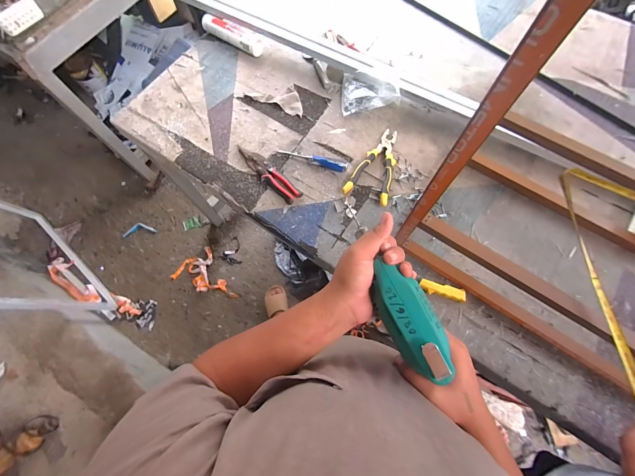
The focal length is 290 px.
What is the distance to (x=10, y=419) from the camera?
1039mm

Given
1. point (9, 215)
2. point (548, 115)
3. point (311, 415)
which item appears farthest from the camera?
point (9, 215)

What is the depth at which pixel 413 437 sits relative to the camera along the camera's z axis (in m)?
0.255

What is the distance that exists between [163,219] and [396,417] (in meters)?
1.631

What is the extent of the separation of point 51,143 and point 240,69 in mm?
1643

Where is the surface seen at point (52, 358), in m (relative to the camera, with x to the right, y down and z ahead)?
(-1.027, 0.467, 1.116)

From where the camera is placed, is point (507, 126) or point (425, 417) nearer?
point (425, 417)

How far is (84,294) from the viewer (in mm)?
1425

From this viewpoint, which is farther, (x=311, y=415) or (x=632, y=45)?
(x=632, y=45)

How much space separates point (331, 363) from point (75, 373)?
1.248 metres

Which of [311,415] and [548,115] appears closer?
[311,415]

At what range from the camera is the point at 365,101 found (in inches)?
32.57

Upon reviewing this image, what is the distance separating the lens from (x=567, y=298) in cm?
47.7

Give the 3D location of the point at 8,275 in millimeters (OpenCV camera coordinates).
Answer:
(-1351, 165, 1262)

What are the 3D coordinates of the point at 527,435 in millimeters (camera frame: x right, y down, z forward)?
(905, 853, 1245)

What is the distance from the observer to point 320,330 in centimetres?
34.6

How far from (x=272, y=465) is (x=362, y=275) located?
0.641 feet

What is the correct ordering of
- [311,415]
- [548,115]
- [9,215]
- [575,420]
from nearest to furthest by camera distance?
[311,415], [575,420], [548,115], [9,215]

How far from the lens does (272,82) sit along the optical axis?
0.889 meters

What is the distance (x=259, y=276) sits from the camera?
148.6 centimetres

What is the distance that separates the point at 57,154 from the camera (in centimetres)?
174.3

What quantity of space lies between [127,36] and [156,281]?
1576 mm

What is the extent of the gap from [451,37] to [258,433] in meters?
1.152
